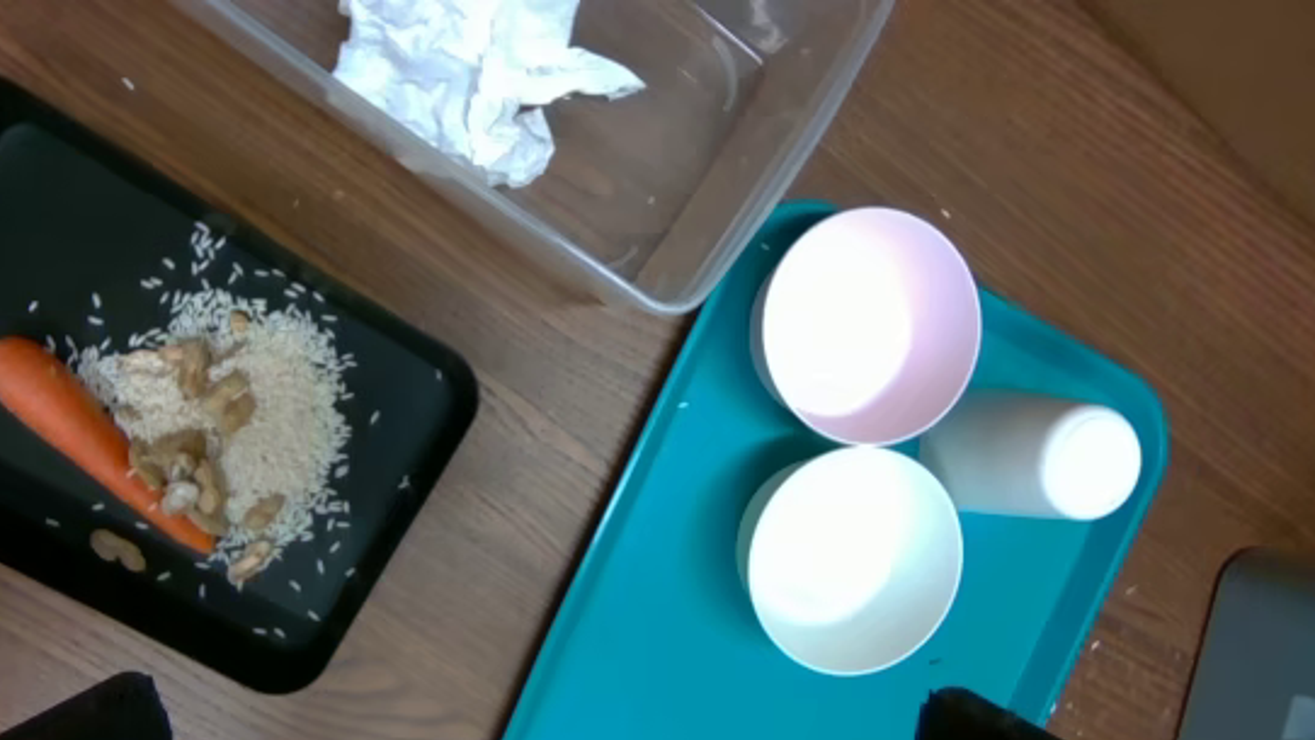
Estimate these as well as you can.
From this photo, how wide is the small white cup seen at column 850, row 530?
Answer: 11.7 centimetres
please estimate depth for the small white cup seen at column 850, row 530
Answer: 44.1 centimetres
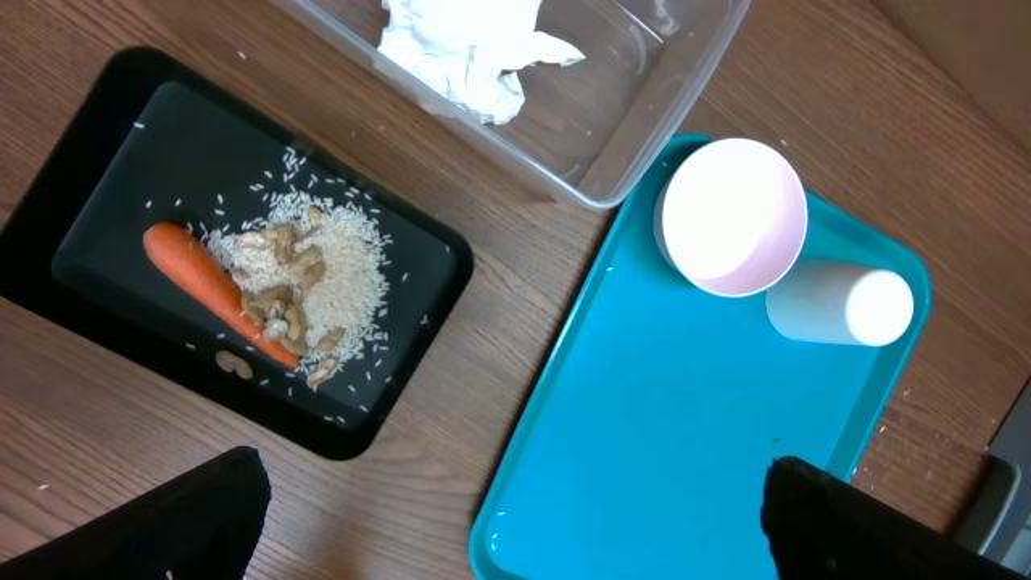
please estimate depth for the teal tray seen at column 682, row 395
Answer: 45.3 centimetres
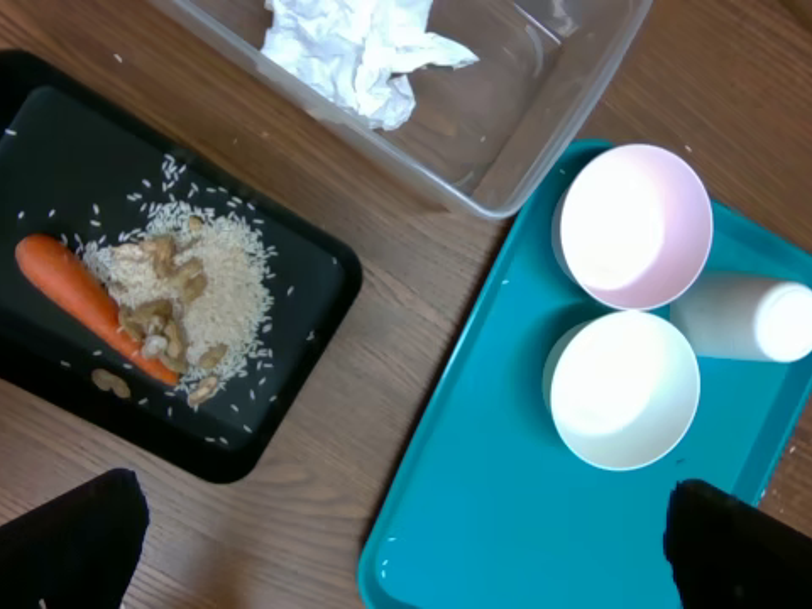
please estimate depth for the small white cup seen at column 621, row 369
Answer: 44.2 centimetres
